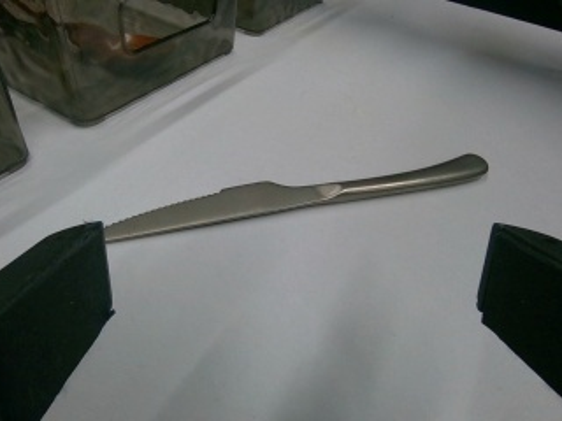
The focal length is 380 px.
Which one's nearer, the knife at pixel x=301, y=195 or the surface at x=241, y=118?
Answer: The knife at pixel x=301, y=195.
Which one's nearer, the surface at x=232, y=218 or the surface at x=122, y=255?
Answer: The surface at x=122, y=255.
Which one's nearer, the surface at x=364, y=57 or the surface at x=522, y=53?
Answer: The surface at x=364, y=57.
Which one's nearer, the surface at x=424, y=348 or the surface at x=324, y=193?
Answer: The surface at x=424, y=348.
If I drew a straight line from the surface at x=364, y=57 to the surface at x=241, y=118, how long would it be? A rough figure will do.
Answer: 16 centimeters.
